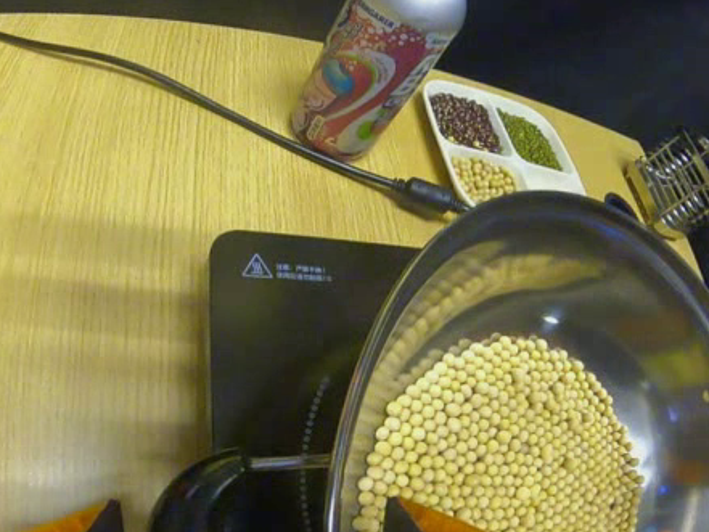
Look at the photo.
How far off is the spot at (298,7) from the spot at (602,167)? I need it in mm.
~362 mm

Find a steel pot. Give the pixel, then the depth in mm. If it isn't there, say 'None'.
(666,349), 244 mm

